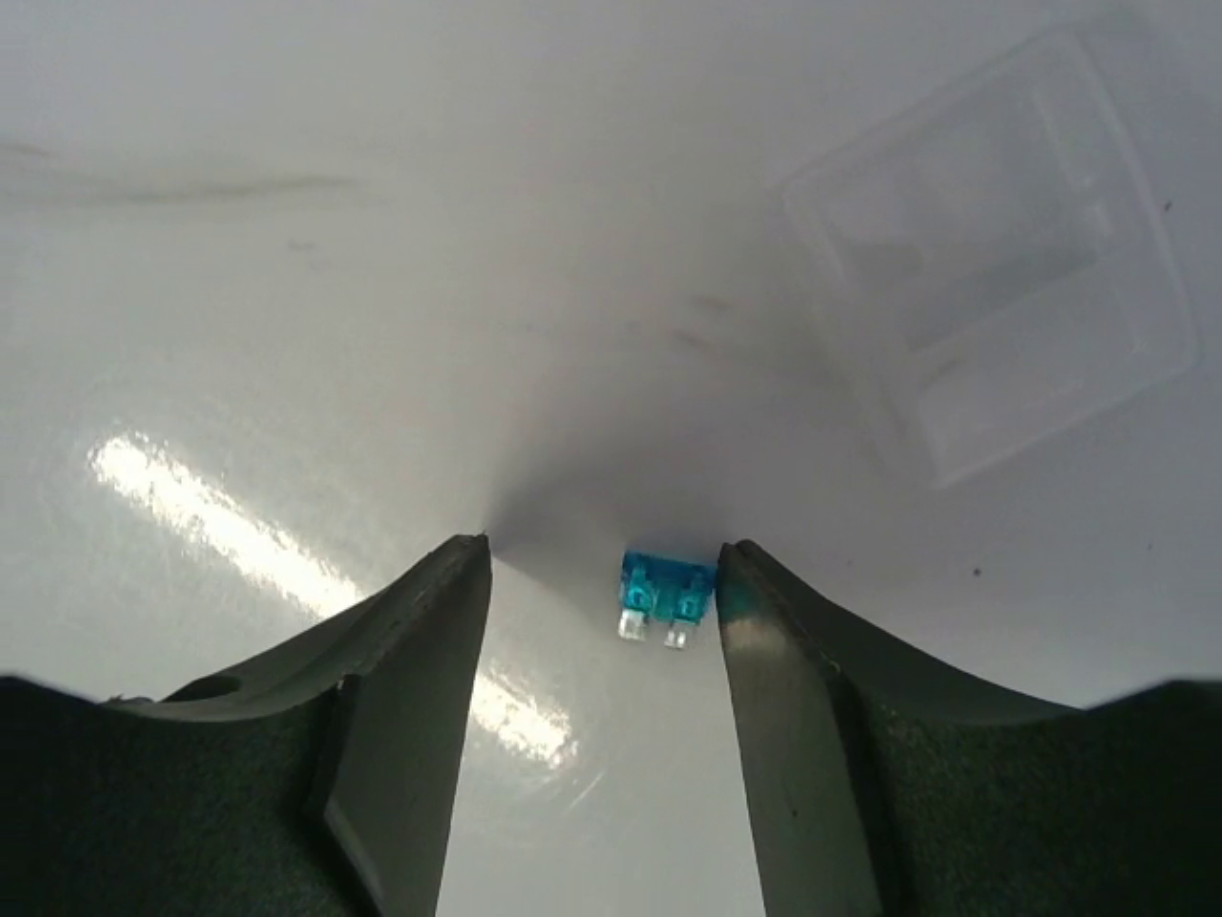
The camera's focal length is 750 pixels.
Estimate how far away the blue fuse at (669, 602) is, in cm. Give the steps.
Actual span ≈ 1.7 cm
Edges: (622, 593), (704, 609)
Apparent span = √((704 − 622)² + (609 − 593)²) = 84 px
Distance from the camera = focal length × actual span / apparent span = 750 × 1.7 / 84 = 15.2 cm
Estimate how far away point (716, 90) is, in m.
0.13
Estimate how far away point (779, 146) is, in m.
0.13
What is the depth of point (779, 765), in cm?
9.6
